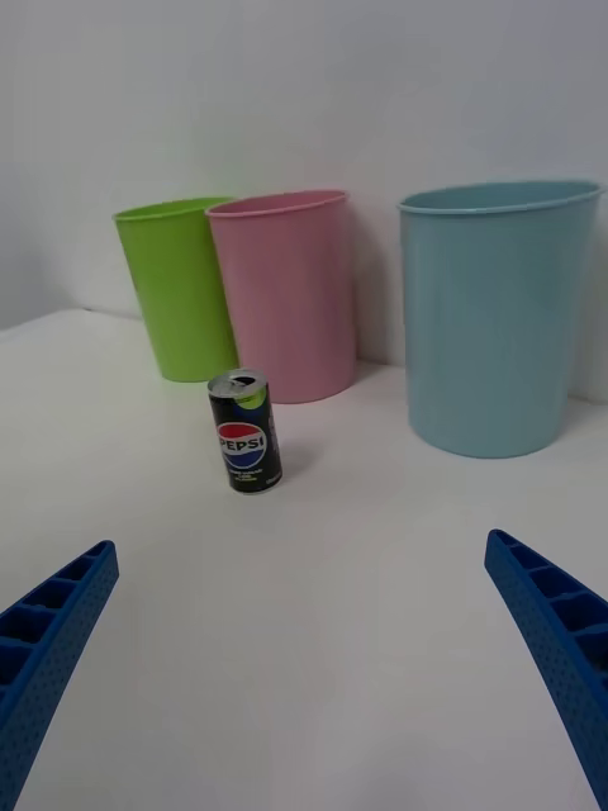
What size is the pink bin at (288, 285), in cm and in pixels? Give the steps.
Real span ≈ 25.8 cm
Edges: (275, 196), (299, 401)
Apparent span = √((299 - 275)² + (401 - 196)²) = 206 px
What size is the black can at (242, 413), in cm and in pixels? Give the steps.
Real span ≈ 11.0 cm
Edges: (234, 371), (258, 490)
Apparent span = √((258 - 234)² + (490 - 371)²) = 121 px
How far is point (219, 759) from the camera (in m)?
0.260
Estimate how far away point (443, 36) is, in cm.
46.0
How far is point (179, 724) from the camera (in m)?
0.279
